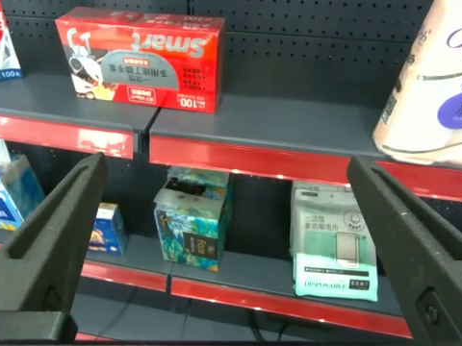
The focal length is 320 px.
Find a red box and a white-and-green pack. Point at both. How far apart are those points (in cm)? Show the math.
Red box: pixel (144, 59), depth ≈ 44.8 cm
White-and-green pack: pixel (333, 246), depth ≈ 68.6 cm
Gap in the image plane ≈ 48.1 cm
Depth gap = 68.6 - 44.8 = 23.8 cm
Straight-line distance = √(gap in the image plane² + depth gap²) = √(48.1² + 23.8²) = 53.7 cm
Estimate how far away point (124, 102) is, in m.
0.50
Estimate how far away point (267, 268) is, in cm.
73.3
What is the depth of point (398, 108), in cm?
38.2
